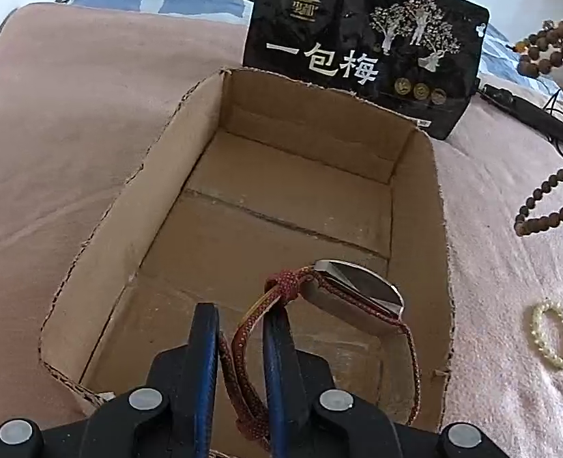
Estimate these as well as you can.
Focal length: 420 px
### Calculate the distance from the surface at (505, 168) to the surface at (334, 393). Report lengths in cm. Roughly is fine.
~44 centimeters

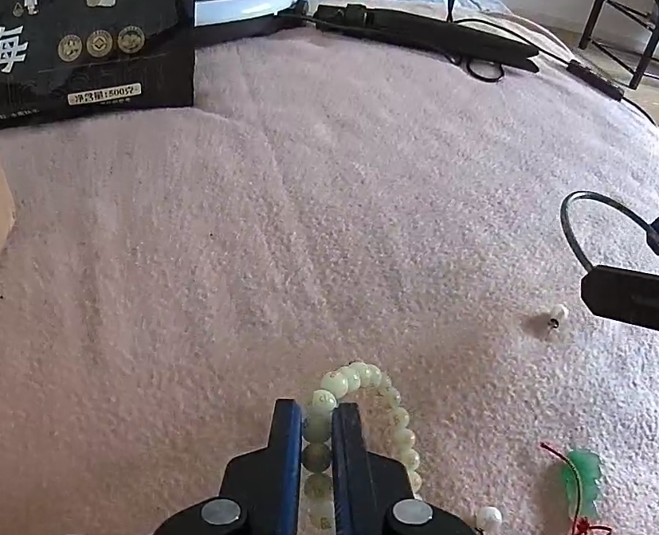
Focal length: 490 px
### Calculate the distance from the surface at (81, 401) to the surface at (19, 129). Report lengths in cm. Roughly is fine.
~21 centimeters

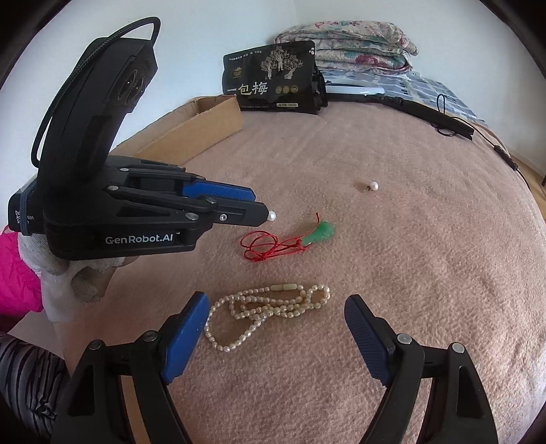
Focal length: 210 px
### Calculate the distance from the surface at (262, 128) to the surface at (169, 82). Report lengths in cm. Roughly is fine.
~52 centimeters

